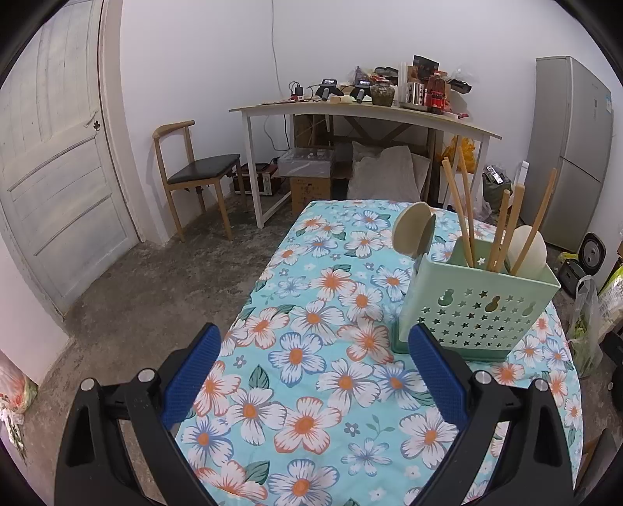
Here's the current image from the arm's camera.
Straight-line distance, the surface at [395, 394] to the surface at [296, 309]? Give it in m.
0.162
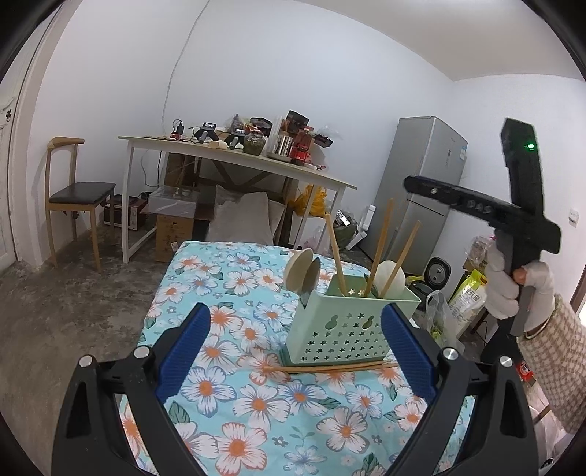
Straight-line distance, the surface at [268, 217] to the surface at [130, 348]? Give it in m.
1.196
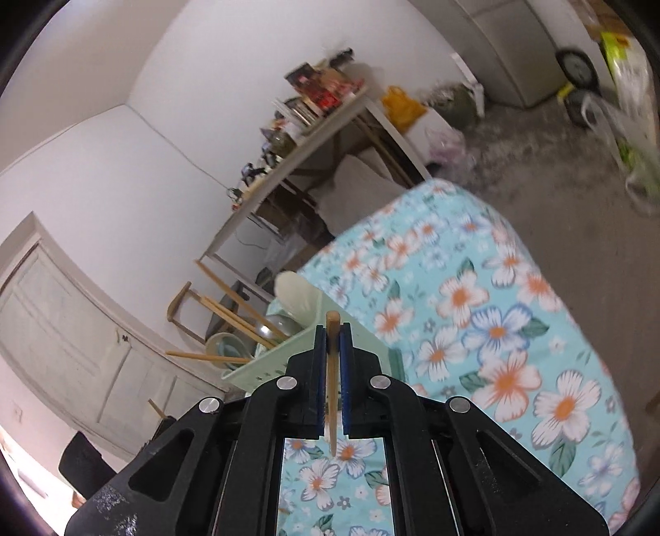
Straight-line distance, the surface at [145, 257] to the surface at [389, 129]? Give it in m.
1.688
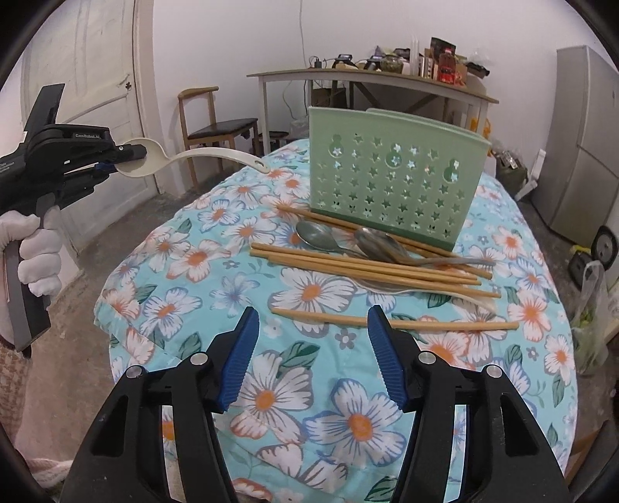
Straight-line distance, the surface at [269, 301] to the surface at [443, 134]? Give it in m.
0.217
